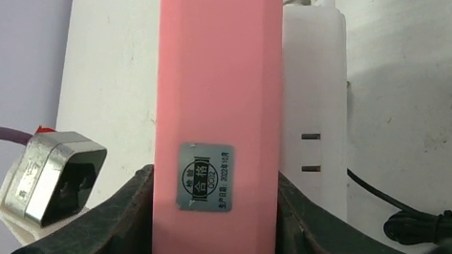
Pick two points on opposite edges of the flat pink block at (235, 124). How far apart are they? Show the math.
Actual span: about 2.9 cm
Edges: (155, 121), (279, 126)
Span in the image = sqrt((279 - 155)^2 + (126 - 121)^2) = 124 px
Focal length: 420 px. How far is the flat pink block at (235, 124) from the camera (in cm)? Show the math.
Distance = focal length * actual span / span in the image = 420 * 2.9 / 124 = 9.8 cm
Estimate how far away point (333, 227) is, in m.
0.09
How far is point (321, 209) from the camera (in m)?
0.10
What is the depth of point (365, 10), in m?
0.27
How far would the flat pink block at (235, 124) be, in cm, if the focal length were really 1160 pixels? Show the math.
Distance = focal length * actual span / span in the image = 1160 * 2.9 / 124 = 27.1 cm
